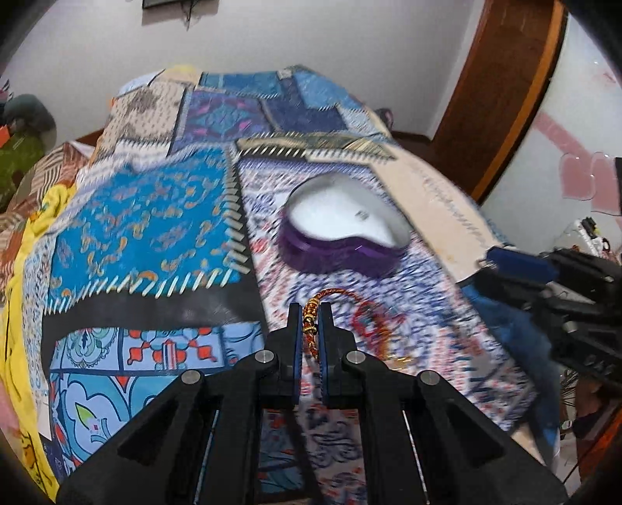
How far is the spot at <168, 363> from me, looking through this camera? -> 0.106 metres.
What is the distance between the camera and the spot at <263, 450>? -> 0.097 metres.
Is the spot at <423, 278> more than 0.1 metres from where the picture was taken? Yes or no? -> Yes.
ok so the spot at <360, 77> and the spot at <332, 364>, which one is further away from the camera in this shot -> The spot at <360, 77>.
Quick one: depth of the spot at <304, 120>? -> 0.521 metres.
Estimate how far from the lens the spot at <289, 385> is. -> 0.070 metres.
